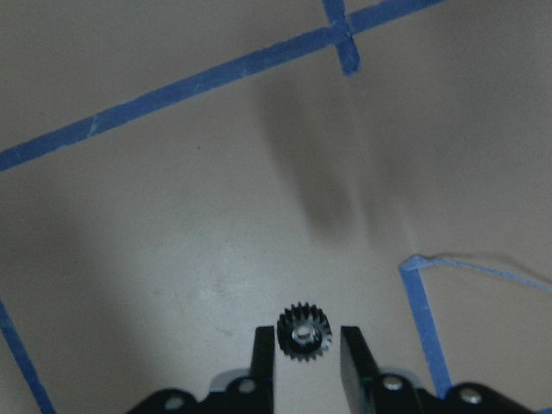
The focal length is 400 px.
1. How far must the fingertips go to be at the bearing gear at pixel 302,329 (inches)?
Around 0.8 inches
